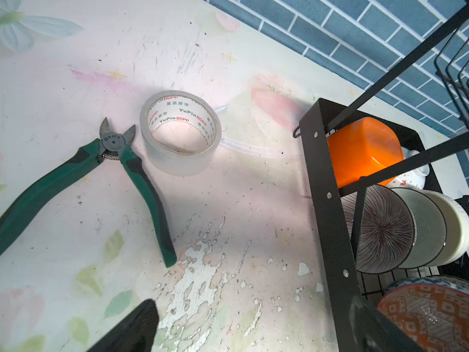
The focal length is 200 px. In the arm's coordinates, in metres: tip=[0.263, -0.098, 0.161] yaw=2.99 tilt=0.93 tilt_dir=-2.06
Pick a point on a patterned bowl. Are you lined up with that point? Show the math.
Patterned bowl: pixel (438, 314)
Going straight down, the gripper lands at: (193, 292)
Offset right in the image ≈ 0.282 m
Offset up in the image ≈ -0.026 m
Image right, in the arm's axes = (cos(yaw), sin(yaw)) = (cos(2.99), sin(2.99)) = (-0.989, 0.151)
Image up, in the arm's axes = (-sin(yaw), cos(yaw)) = (-0.151, -0.989)
Move = offset right × image right + offset up × image up = 0.282 × (-0.989, 0.151) + (-0.026) × (-0.151, -0.989) = (-0.275, 0.068) m
Goal = tip + move = (0.263, -0.098) + (-0.275, 0.068) = (-0.012, -0.030) m
Length of the move = √((-0.275)² + 0.068²) = 0.283 m
Lined up (within 0.02 m)? 0.283 ≥ 0.02, so no
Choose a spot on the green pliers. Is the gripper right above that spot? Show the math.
Green pliers: pixel (111, 147)
Going straight down, the gripper lands at: (193, 292)
Offset right in the image ≈ -0.110 m
Offset up in the image ≈ 0.144 m
Image right, in the arm's axes = (cos(yaw), sin(yaw)) = (cos(2.99), sin(2.99)) = (-0.989, 0.151)
Image up, in the arm's axes = (-sin(yaw), cos(yaw)) = (-0.151, -0.989)
Move = offset right × image right + offset up × image up = -0.110 × (-0.989, 0.151) + 0.144 × (-0.151, -0.989) = (0.087, -0.159) m
Goal = tip + move = (0.263, -0.098) + (0.087, -0.159) = (0.350, -0.257) m
Length of the move = √(0.087² + (-0.159)²) = 0.181 m
Lined up (within 0.02 m)? 0.181 ≥ 0.02, so no
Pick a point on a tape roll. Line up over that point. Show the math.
Tape roll: pixel (182, 157)
Going straight down, the gripper lands at: (193, 292)
Offset right in the image ≈ -0.034 m
Offset up in the image ≈ 0.132 m
Image right, in the arm's axes = (cos(yaw), sin(yaw)) = (cos(2.99), sin(2.99)) = (-0.989, 0.151)
Image up, in the arm's axes = (-sin(yaw), cos(yaw)) = (-0.151, -0.989)
Move = offset right × image right + offset up × image up = -0.034 × (-0.989, 0.151) + 0.132 × (-0.151, -0.989) = (0.014, -0.136) m
Goal = tip + move = (0.263, -0.098) + (0.014, -0.136) = (0.277, -0.234) m
Length of the move = √(0.014² + (-0.136)²) = 0.137 m
Already lined up (within 0.02 m)? 0.137 ≥ 0.02, so no
